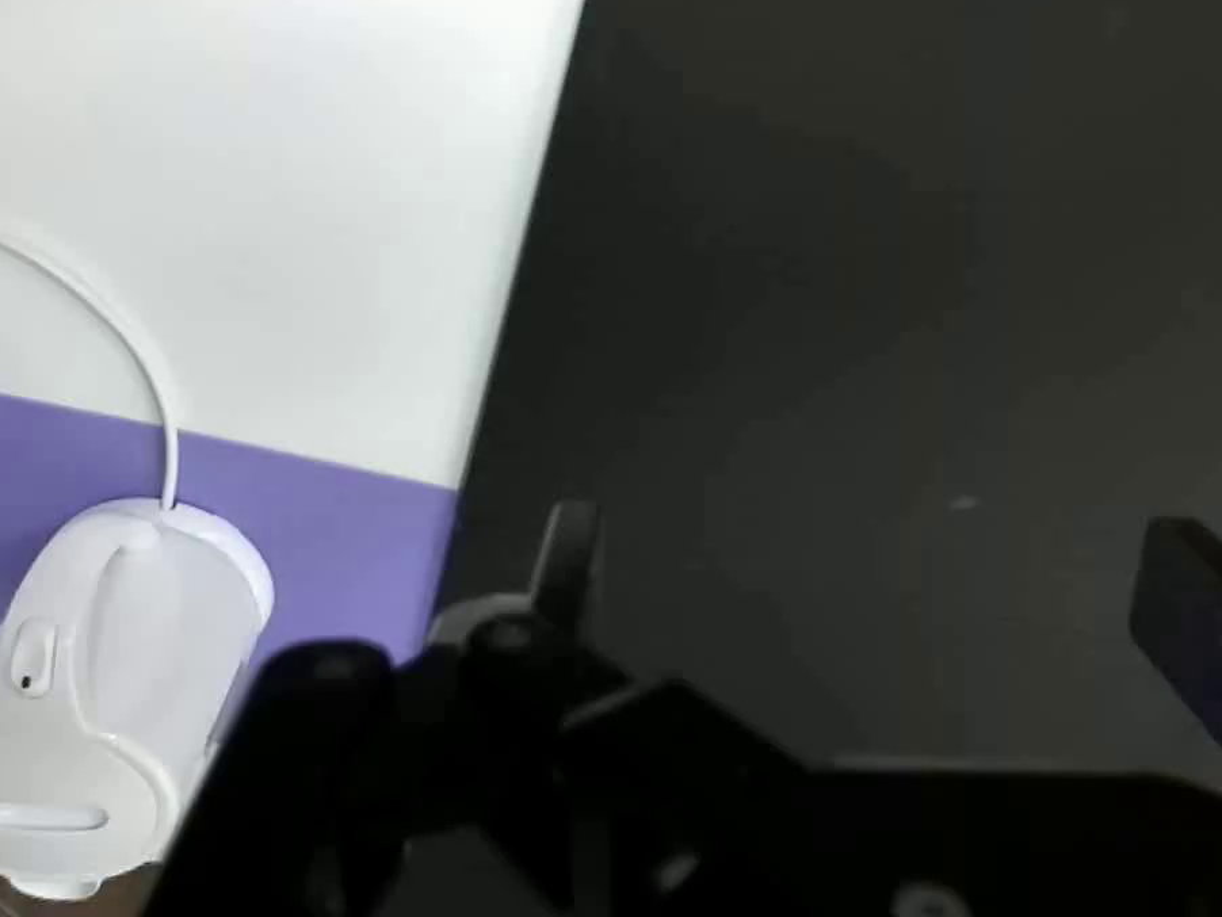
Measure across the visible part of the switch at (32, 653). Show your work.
Actual span ~ 3.6 cm
Edge pixels: (27, 697), (36, 620)
Span in pixels = sqrt((36 - 27)**2 + (697 - 620)**2) = 78 px
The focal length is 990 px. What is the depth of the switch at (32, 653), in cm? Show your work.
Depth = focal length * actual span / span in pixels = 990 * 3.6 / 78 = 45.7 cm
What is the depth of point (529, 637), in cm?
11.4
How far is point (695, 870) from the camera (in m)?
0.08
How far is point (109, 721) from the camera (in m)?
0.48
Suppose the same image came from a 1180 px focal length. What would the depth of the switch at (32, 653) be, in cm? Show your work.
Depth = focal length * actual span / span in pixels = 1180 * 3.6 / 78 = 54.5 cm
